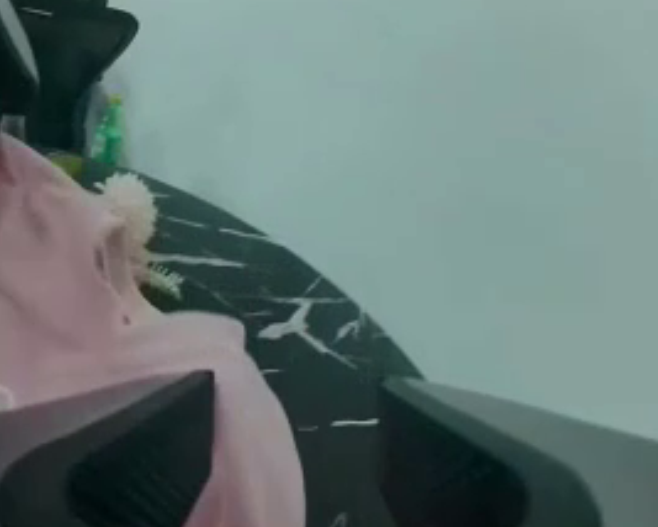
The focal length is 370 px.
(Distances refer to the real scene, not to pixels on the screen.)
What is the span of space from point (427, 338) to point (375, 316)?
10.6cm

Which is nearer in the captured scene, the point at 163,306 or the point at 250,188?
the point at 163,306

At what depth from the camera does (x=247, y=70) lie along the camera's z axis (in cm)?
80.6

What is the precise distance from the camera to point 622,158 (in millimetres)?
438

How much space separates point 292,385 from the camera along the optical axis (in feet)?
1.010

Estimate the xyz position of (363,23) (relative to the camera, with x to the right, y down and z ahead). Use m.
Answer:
(0.074, -0.457, 0.619)

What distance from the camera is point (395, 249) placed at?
667mm

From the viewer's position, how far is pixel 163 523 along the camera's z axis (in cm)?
7.8

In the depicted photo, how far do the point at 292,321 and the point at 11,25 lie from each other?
0.339 metres

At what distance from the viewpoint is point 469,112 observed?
1.797 ft

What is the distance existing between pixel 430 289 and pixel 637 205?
0.346m

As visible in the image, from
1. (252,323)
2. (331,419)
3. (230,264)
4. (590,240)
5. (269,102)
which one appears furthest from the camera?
(269,102)

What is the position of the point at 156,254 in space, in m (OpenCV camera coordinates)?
(-0.176, -0.005, 0.357)

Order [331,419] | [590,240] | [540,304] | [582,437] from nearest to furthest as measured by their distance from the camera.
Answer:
[582,437], [331,419], [590,240], [540,304]

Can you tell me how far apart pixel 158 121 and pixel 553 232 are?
1116 mm

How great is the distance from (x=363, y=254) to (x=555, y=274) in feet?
1.092

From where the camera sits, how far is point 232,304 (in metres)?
0.354

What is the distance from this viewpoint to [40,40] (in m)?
0.595

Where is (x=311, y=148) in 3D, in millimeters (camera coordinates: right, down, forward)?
(-34, -235, 734)

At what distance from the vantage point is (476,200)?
1.869 feet

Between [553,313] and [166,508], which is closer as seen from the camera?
[166,508]

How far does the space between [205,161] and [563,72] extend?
33.13 inches
